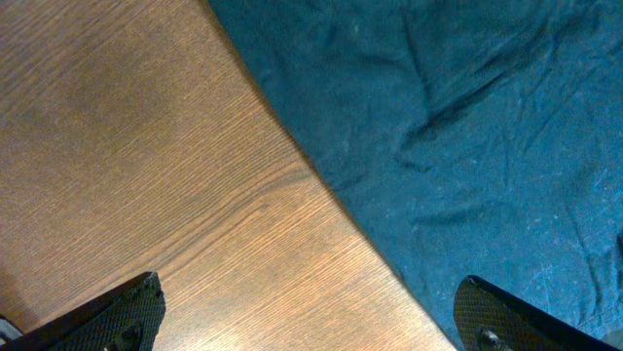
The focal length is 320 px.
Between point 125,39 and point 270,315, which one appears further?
point 270,315

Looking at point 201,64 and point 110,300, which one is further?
point 201,64

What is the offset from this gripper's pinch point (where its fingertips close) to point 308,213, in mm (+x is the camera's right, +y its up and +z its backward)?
(0, 2, -172)

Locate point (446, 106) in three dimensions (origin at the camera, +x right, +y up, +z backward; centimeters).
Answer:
(10.5, 5.1, -24.0)

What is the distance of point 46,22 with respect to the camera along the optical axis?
0.230m

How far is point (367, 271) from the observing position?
281 mm

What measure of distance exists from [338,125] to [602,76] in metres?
0.200

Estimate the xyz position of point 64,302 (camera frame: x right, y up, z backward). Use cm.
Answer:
(-21.2, -11.2, -27.2)

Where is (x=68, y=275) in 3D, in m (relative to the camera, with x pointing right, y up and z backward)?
(-0.205, -0.086, -0.267)

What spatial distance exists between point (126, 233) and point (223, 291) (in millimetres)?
95

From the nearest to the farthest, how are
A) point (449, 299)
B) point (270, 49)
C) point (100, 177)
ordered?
point (270, 49) → point (100, 177) → point (449, 299)

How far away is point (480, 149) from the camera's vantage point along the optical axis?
248mm

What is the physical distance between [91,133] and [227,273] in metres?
0.157

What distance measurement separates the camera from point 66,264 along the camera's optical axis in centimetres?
26.5

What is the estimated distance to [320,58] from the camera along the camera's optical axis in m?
0.231

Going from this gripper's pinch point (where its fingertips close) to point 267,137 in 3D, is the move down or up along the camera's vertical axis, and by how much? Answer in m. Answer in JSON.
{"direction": "up", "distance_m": 0.064}

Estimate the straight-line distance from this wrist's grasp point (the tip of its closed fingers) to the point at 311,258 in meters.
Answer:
0.185

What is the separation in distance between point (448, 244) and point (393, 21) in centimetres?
18.3

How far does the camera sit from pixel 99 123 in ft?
0.804

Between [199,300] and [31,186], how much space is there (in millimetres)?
164

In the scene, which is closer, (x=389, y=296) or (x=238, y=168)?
(x=238, y=168)

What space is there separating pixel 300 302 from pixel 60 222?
0.213 metres

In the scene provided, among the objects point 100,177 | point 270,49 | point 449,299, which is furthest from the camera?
point 449,299

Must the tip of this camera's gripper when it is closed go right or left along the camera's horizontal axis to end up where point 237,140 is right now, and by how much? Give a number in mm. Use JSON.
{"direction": "left", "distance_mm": 57}

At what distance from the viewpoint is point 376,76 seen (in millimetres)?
235

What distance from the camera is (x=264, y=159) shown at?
10.10 inches

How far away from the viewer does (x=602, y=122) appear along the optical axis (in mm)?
243
